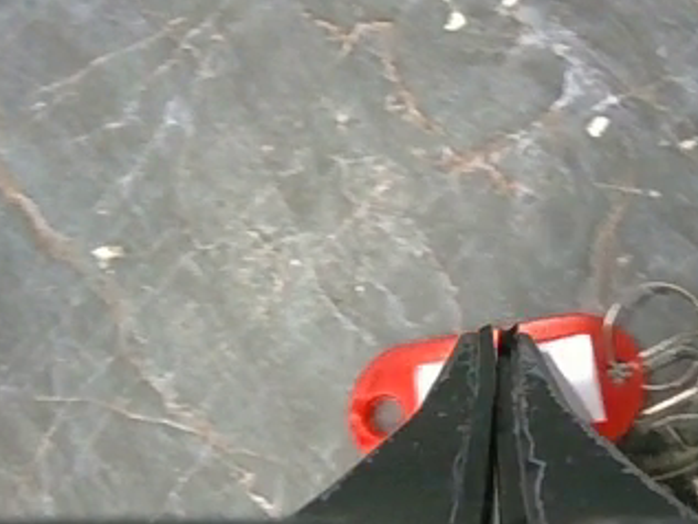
Is pixel 388,467 less than 4 cm out from the lens? Return a boolean.
false

Tell me the distance from the viewpoint to pixel 648,219.
roughly 15.4 cm

Can you tell if pixel 102,208 is more than 9 cm away from the camera? Return a boolean.
true

How far would I have to move to get from pixel 329,481 to pixel 648,84 in a straight line?
roughly 8.6 cm

